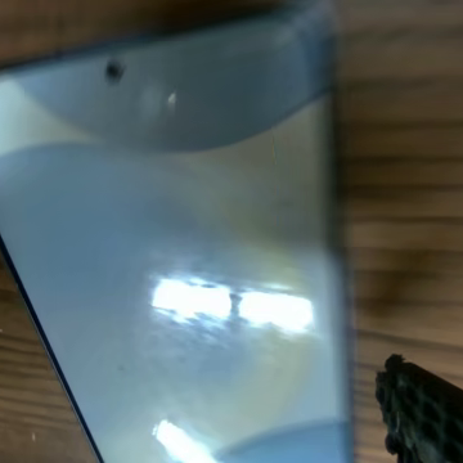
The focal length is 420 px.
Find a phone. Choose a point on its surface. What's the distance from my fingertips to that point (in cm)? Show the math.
Where the fingertips would meet: pixel (186, 380), depth ≈ 9.5 cm
Phone: pixel (144, 143), depth ≈ 9.3 cm
Forward = object depth − fingertip depth = 9.3 − 9.5 = -0.2 cm
Right of the fingertips ≈ -0.9 cm
Down from the fingertips ≈ -5.3 cm
Total distance = √(forward² + right² + down²) = √((-0.2)² + (-0.9)² + (-5.3)²) = 5.4 cm
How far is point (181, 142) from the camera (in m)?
0.092
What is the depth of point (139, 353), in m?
0.118
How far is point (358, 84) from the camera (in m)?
0.085
